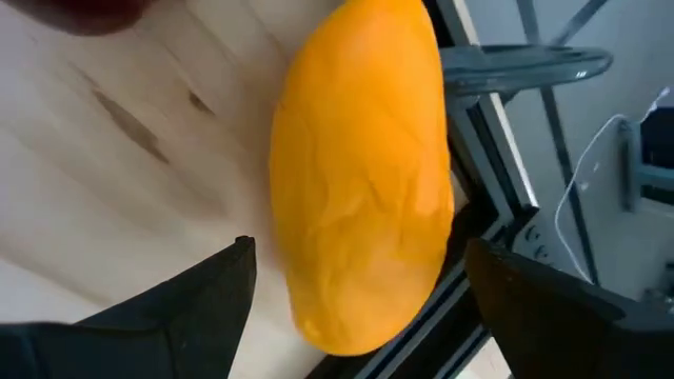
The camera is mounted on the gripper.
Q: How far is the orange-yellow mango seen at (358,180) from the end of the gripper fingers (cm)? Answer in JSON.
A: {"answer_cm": 2.9}
